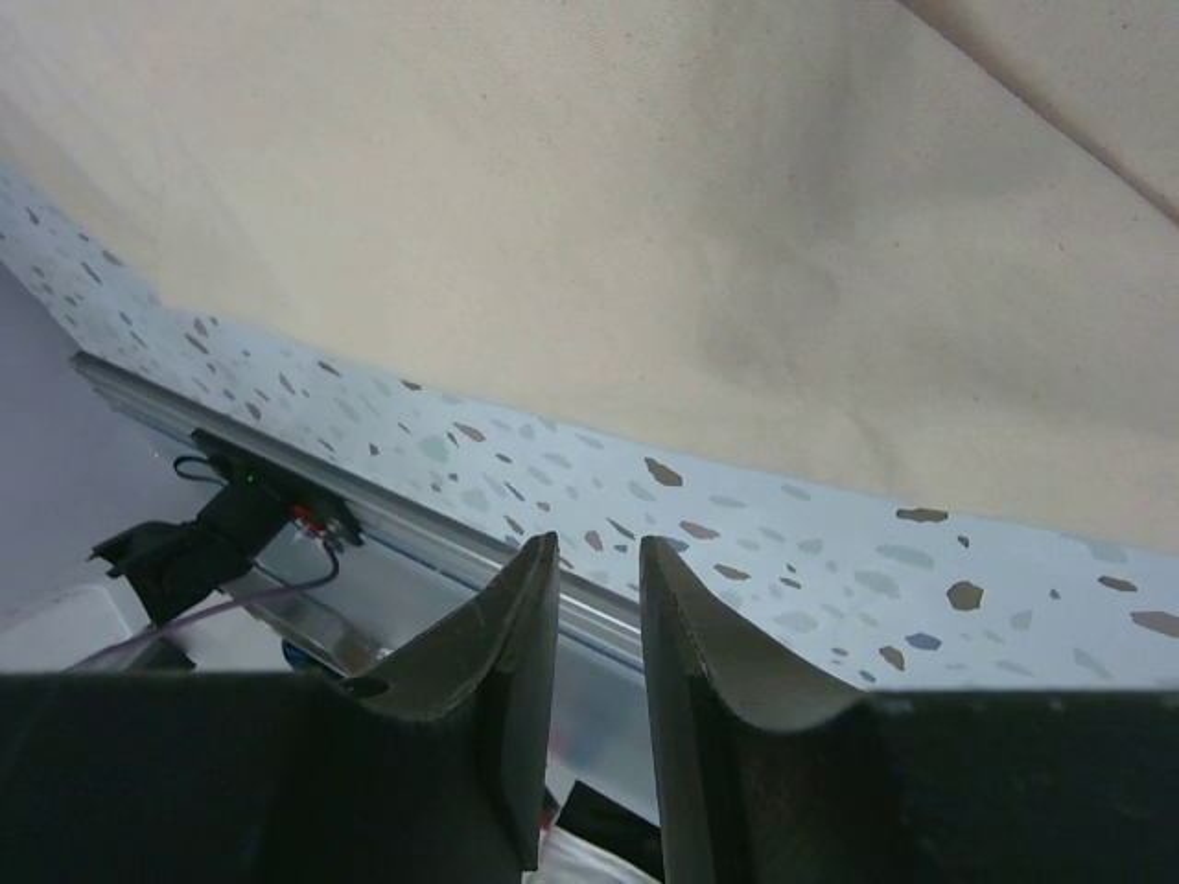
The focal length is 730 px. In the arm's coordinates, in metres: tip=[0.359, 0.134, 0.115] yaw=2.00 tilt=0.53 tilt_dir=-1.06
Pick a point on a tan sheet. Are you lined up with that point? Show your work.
Tan sheet: at (756, 231)
Going straight down, the gripper lands at: (779, 271)
Gap right in the picture ≈ -0.008 m
Gap up in the picture ≈ 0.010 m
Picture right, in the arm's axes = (cos(yaw), sin(yaw)) = (cos(2.00), sin(2.00)) = (-0.416, 0.909)
Picture up, in the arm's axes = (-sin(yaw), cos(yaw)) = (-0.909, -0.416)
Move = gap right × picture right + gap up × picture up = -0.008 × (-0.416, 0.909) + 0.010 × (-0.909, -0.416) = (-0.006, -0.011) m
Goal = tip + move = (0.359, 0.134) + (-0.006, -0.011) = (0.353, 0.123) m
Distance to move = √((-0.006)² + (-0.011)²) = 0.013 m
Lined up (within 0.02 m)? 0.013 < 0.02, so yes
